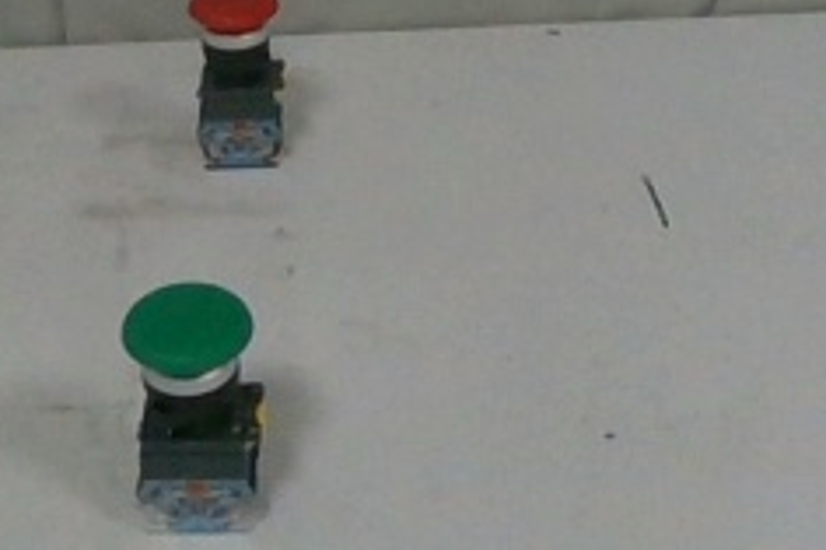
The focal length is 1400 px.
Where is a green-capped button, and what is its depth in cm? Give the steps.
Location: (187, 331)
Opposite edges: (124, 331), (250, 331)
Size in the image = 250 - 124 = 126 px
Actual size ≈ 3.6 cm
Distance from the camera = focal length * actual size / size in the image = 1400 * 3.6 / 126 = 40.0 cm
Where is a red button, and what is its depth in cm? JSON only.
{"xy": [232, 12], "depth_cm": 58.2}
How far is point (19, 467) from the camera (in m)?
0.461
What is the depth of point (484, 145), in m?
0.625
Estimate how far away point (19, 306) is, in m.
0.535
